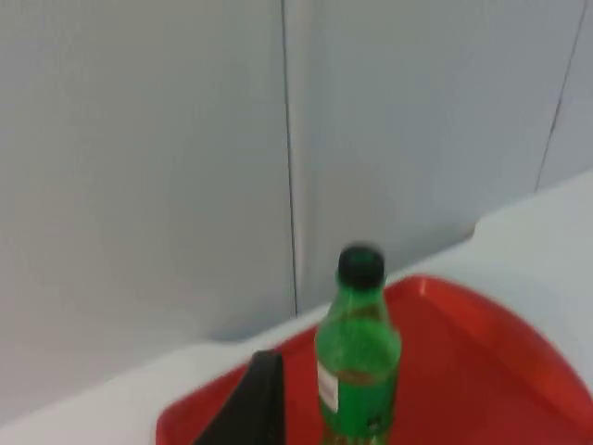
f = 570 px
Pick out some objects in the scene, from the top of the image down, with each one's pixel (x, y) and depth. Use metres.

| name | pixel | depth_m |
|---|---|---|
| green bottle | [358, 348] | 0.368 |
| red tray | [472, 372] | 0.574 |

